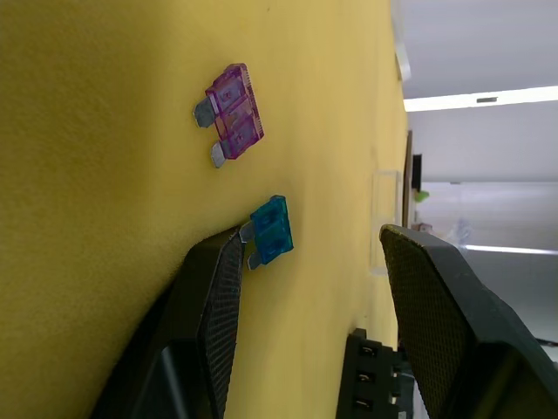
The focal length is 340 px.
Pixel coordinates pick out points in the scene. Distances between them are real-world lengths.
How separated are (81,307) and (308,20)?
0.434 feet

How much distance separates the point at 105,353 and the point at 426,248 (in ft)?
0.211

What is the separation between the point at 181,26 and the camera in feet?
0.235

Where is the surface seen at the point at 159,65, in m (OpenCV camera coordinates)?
(-0.024, -0.028, 0.067)

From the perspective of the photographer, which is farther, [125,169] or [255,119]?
[255,119]

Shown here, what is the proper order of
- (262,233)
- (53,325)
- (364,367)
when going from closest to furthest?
(53,325) < (262,233) < (364,367)

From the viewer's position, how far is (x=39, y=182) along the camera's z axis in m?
0.048

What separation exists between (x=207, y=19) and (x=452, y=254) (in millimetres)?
75

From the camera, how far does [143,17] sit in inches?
2.47

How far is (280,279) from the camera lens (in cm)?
12.0

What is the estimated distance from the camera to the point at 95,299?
5.7 cm

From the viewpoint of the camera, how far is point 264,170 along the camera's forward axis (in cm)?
10.8

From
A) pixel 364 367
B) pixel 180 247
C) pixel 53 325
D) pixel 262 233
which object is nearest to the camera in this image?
pixel 53 325

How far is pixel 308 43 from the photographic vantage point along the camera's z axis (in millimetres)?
140

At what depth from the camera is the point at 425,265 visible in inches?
2.69

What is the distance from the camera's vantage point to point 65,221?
0.170ft

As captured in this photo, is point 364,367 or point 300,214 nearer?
point 300,214

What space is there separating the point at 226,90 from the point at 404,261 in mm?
58

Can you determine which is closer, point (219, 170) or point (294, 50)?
point (219, 170)

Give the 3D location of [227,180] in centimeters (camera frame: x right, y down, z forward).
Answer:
(-1.4, -0.8, 9.0)

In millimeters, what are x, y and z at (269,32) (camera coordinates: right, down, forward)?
(-3, -56, 108)

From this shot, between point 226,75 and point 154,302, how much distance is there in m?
0.053

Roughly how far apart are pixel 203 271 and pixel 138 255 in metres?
0.012
